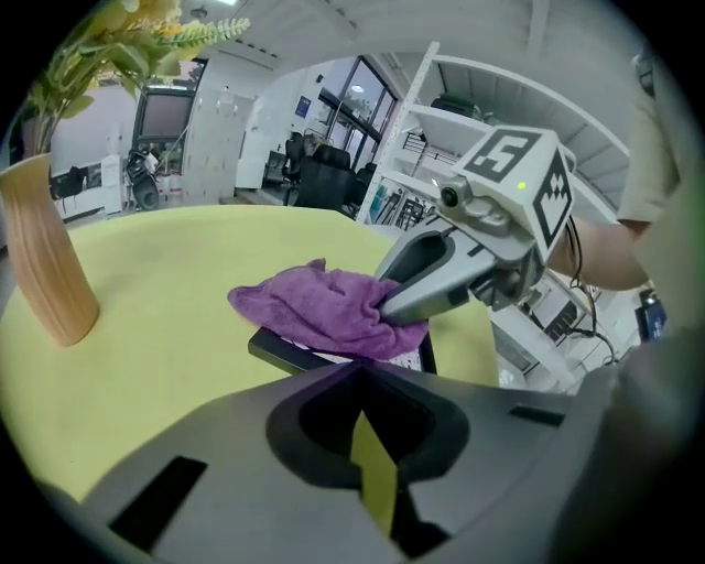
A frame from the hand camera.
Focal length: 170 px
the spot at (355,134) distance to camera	439.7 centimeters
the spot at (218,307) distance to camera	12.2 centimeters
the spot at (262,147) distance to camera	235.3 centimeters
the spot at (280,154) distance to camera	279.1 centimeters
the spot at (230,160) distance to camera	204.4 centimeters
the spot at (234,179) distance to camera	229.4 centimeters
